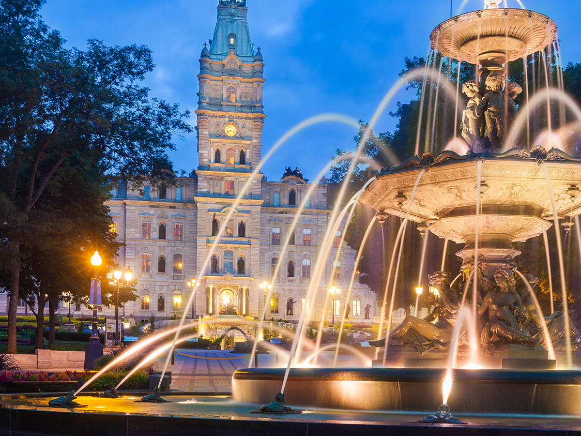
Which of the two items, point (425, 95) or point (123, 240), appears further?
point (123, 240)

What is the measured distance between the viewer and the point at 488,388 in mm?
7359

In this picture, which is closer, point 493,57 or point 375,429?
point 375,429

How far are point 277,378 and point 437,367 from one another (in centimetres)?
208

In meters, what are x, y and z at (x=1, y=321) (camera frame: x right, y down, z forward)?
(-25.57, 9.16, 65.14)

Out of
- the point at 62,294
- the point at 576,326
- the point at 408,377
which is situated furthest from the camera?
the point at 62,294

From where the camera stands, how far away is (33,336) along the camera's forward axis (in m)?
50.5

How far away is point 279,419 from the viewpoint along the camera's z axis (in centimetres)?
566

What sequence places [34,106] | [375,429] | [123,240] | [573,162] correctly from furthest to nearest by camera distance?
[123,240] > [34,106] > [573,162] > [375,429]

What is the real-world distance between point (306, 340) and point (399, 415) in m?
32.2

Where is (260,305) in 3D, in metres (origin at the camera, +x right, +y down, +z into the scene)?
(-3.19, 9.23, 78.09)

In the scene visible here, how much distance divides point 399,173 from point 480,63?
9.56ft

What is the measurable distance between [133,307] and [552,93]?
6354cm

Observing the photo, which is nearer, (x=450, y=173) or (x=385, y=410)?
(x=385, y=410)

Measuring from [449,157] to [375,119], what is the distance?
2.56m

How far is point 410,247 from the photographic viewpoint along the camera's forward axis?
27.7 m

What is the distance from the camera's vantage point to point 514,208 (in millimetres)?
10299

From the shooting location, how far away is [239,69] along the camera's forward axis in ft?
259

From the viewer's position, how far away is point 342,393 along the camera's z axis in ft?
25.5

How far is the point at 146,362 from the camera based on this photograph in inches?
770

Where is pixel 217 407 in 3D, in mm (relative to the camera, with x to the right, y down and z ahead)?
(-833, 2176, 8460)

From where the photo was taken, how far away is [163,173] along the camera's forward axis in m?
33.3

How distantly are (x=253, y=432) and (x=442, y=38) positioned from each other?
7.37 meters
